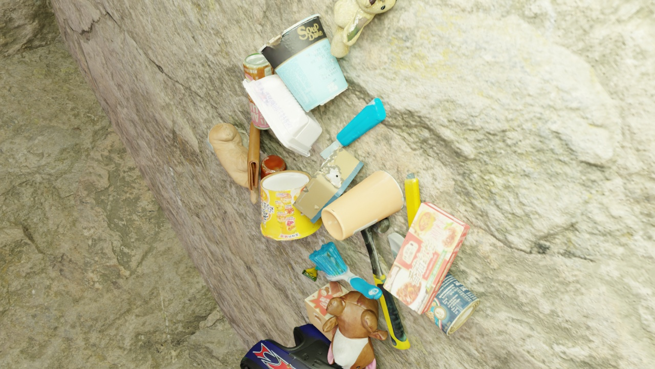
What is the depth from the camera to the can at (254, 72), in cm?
94.5
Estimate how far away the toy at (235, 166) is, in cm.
122.3
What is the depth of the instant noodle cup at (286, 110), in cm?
82.2
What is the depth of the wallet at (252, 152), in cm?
108.3
